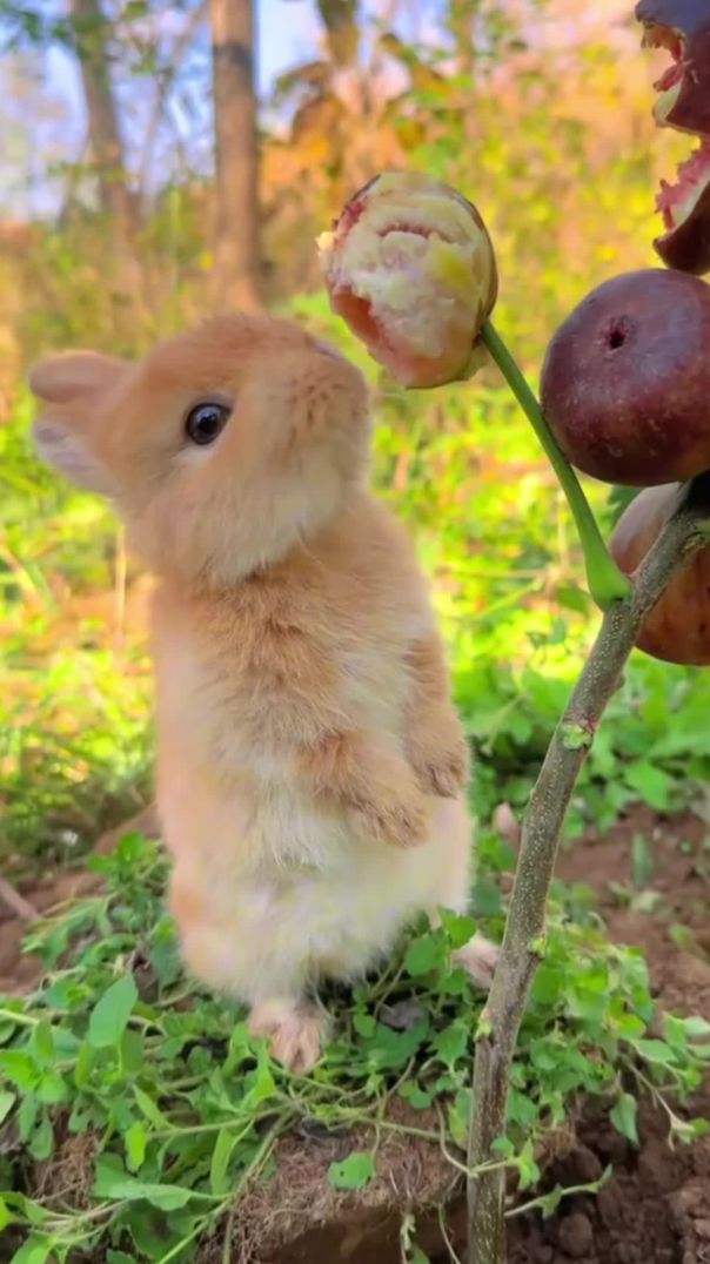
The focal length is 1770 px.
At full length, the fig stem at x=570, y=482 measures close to 6.0 cm.
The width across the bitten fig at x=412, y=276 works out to 3.2 cm.
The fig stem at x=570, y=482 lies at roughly 34.3 cm from the camera.
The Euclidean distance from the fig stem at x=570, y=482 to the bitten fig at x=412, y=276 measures 5.0 cm.
